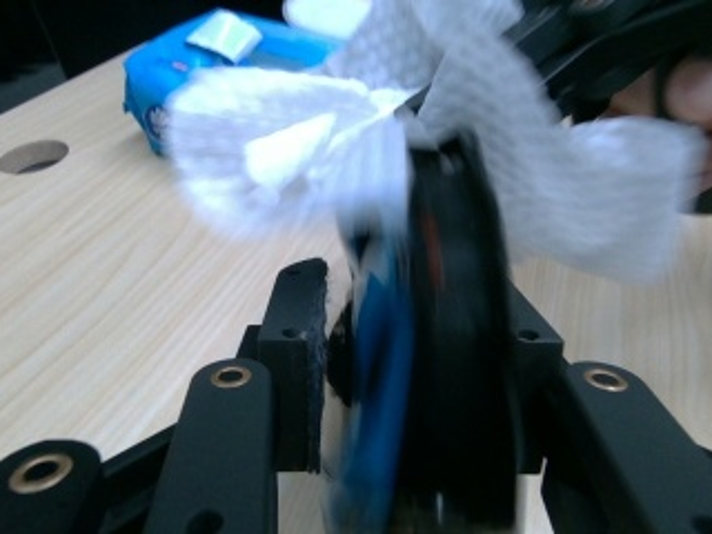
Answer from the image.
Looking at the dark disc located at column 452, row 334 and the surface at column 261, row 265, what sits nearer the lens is the dark disc located at column 452, row 334.
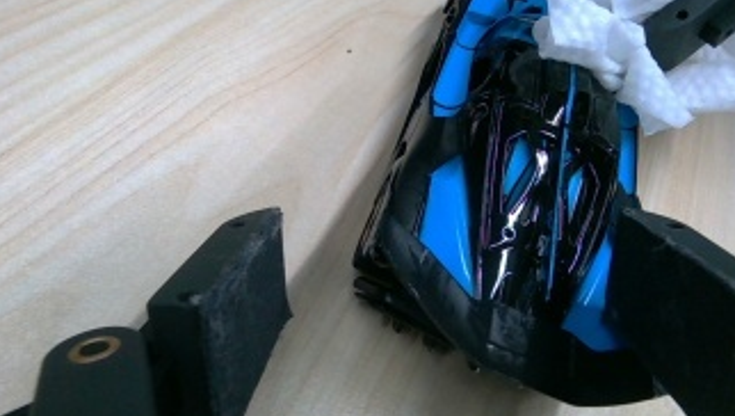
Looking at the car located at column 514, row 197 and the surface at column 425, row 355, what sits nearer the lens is the car located at column 514, row 197.
